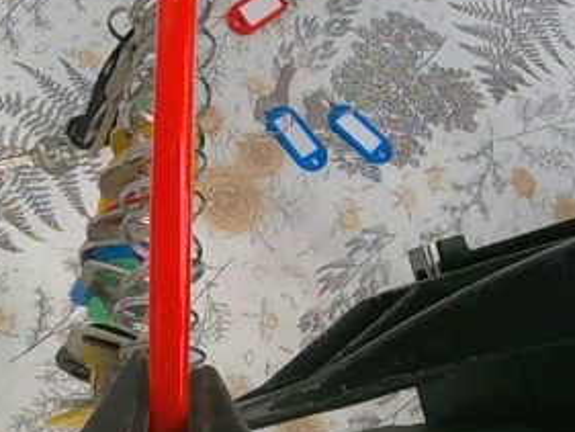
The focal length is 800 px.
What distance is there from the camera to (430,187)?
0.529 m

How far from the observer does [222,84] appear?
507 mm

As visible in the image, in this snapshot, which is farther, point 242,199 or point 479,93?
point 479,93

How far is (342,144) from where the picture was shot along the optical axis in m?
0.519

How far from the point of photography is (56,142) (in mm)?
445

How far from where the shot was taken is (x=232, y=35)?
52.9 cm

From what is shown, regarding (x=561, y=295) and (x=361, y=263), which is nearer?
(x=561, y=295)

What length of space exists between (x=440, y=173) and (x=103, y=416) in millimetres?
451

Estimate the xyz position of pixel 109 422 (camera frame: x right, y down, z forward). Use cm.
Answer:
(-2.4, 2.8, 10.6)

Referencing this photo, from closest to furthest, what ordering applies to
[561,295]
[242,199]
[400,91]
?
[561,295]
[242,199]
[400,91]

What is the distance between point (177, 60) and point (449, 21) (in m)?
0.521

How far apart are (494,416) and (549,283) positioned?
4.6cm

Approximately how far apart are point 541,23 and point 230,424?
600 mm

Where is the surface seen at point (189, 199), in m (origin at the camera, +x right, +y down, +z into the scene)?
(-0.015, -0.002, 0.117)

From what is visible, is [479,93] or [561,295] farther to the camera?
[479,93]

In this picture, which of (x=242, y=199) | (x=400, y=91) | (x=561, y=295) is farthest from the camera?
(x=400, y=91)

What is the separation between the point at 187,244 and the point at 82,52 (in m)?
0.393

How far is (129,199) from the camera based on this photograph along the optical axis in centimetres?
22.5

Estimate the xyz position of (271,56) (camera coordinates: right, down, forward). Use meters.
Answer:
(-0.012, -0.104, 0.533)

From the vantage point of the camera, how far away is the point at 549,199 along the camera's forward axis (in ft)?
1.843

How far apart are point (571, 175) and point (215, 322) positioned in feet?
0.954

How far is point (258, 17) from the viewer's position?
538 mm

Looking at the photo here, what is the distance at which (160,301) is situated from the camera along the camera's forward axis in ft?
0.375
